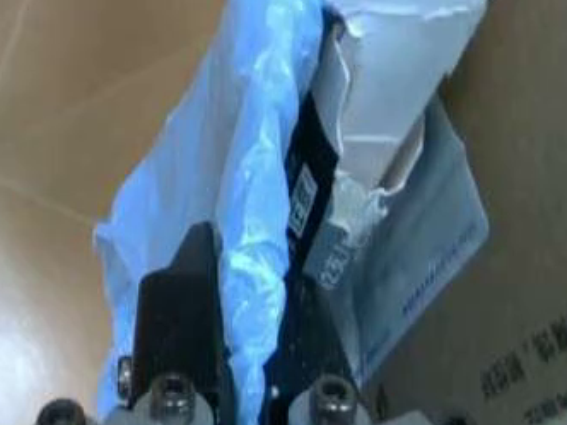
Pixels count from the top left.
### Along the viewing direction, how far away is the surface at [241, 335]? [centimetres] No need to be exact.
That's 10 centimetres.

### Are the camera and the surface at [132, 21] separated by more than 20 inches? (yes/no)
yes

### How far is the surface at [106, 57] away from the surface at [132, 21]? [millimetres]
roughly 50 millimetres

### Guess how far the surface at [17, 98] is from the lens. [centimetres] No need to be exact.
About 60 centimetres from the camera.

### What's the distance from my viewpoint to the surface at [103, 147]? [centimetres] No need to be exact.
Close to 62 centimetres.

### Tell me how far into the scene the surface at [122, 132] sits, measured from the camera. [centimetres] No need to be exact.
Its depth is about 63 centimetres.

